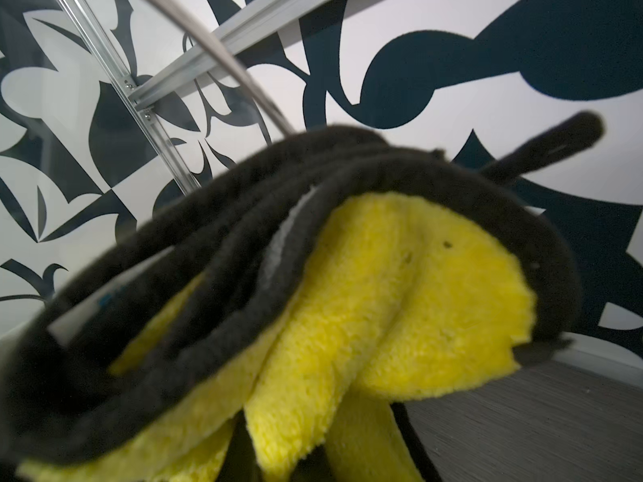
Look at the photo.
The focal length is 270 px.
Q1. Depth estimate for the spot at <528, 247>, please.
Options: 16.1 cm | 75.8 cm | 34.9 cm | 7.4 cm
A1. 7.4 cm

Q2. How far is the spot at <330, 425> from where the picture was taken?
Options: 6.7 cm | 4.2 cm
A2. 6.7 cm

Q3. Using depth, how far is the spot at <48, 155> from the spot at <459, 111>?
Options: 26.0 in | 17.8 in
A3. 26.0 in

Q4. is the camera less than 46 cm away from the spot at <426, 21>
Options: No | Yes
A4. Yes

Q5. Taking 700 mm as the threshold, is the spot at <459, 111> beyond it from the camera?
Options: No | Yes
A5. No

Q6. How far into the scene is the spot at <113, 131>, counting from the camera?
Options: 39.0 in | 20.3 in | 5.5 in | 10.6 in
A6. 20.3 in

